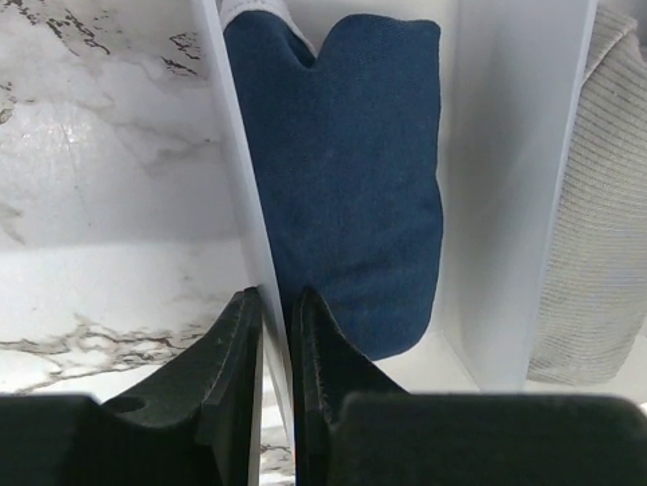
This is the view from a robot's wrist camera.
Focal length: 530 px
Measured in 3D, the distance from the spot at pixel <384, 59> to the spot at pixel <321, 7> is 1.0 inches.
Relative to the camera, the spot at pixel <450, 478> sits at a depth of 1.2 inches.
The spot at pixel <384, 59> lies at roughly 5.1 inches from the camera.
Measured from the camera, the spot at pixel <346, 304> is 6.1 inches away.
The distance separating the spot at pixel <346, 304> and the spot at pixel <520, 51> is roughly 3.4 inches.
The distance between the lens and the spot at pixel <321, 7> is 5.4 inches.
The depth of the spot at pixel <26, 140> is 5.3 inches.
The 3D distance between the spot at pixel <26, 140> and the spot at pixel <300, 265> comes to 3.2 inches.
